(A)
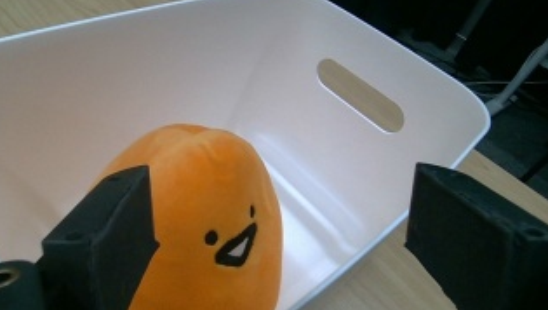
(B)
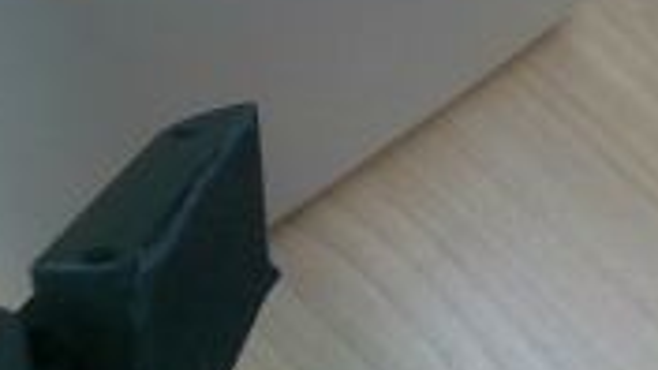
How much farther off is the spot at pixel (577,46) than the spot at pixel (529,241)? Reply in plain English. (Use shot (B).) The distance from the camera to the spot at pixel (577,46) minus the distance to the spot at pixel (529,241) comes out to 4.9 centimetres.
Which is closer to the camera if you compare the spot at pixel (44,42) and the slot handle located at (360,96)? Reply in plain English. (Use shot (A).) Comparing how far the spot at pixel (44,42) and the slot handle located at (360,96) are from the camera, the nearer is the spot at pixel (44,42).
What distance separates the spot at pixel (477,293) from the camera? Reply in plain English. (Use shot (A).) From the lens, the spot at pixel (477,293) is about 7.7 centimetres away.
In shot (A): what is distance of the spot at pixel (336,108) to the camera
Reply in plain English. The spot at pixel (336,108) lies at roughly 30.5 centimetres from the camera.
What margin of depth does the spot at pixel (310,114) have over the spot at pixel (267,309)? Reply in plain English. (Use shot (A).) With the spot at pixel (267,309) set to zero depth, the spot at pixel (310,114) sits at 13.6 centimetres.
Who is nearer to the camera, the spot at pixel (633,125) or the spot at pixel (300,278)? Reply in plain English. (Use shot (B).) Of the spot at pixel (300,278) and the spot at pixel (633,125), the one nearer the lens is the spot at pixel (300,278).
